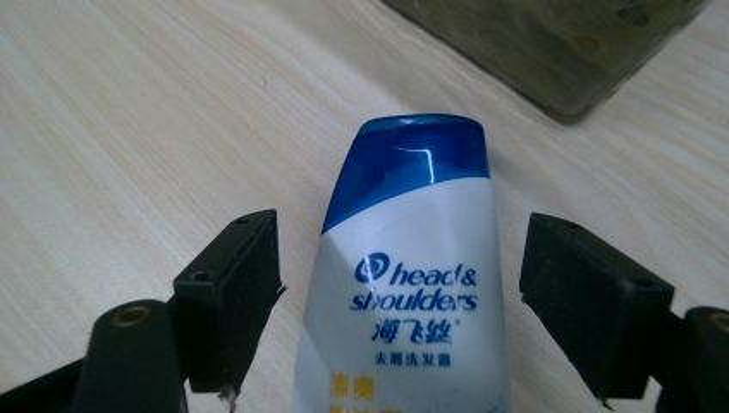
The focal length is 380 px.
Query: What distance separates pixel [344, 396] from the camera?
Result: The depth is 9.5 centimeters.
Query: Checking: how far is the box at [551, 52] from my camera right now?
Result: 12.4 centimeters or so.
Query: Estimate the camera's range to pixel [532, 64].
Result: Roughly 13.3 centimeters.
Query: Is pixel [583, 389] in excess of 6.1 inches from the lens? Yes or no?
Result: No
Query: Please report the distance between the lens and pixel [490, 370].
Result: Somewhere near 9.2 centimeters.
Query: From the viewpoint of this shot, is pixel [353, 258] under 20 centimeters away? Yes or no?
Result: Yes
